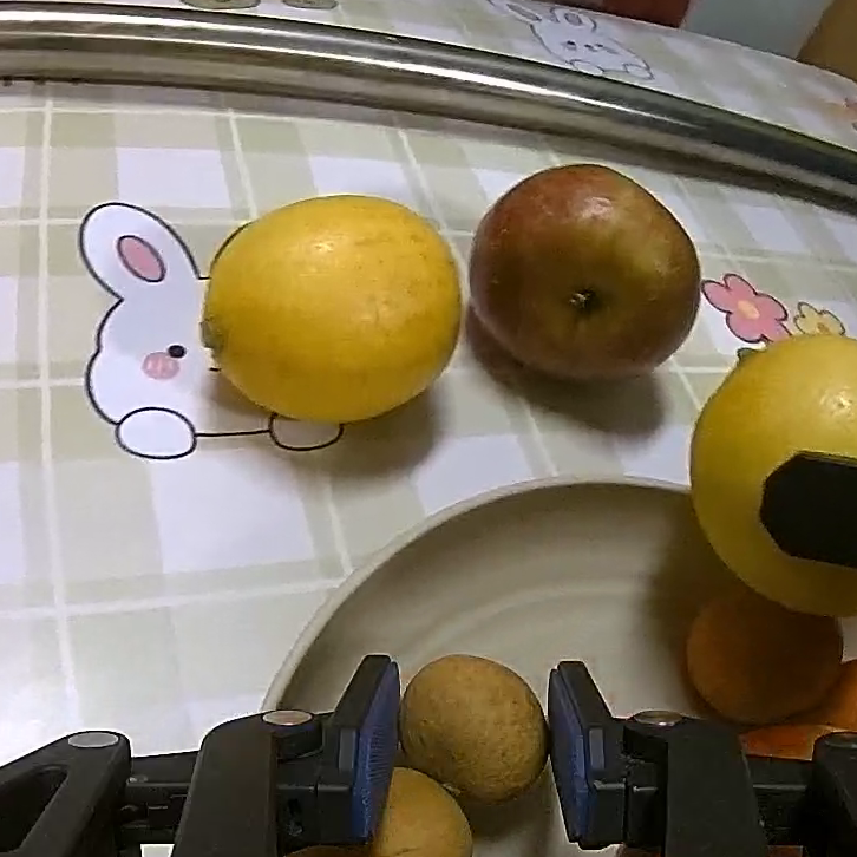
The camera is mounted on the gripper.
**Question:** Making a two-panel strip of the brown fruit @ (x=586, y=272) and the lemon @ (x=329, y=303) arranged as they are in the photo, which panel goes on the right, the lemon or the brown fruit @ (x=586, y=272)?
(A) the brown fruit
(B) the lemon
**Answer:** A

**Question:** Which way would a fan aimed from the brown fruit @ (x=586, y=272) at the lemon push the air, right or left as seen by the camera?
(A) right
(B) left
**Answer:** B

